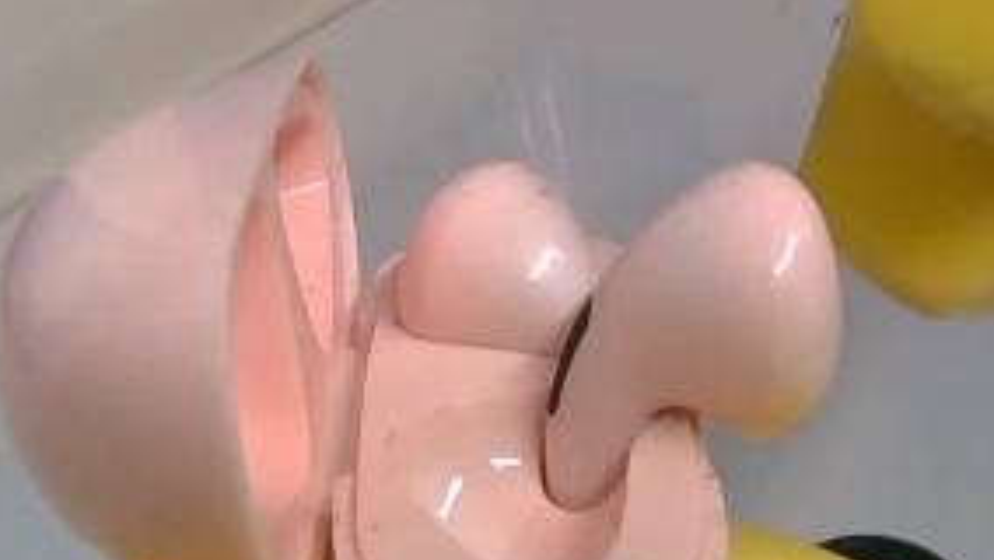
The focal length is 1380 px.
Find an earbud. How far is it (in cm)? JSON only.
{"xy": [708, 320], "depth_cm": 7.5}
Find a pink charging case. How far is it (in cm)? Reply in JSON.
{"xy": [225, 414], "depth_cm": 6.4}
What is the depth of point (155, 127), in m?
0.079
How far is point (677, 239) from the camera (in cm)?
7.7
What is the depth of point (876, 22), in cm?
8.8
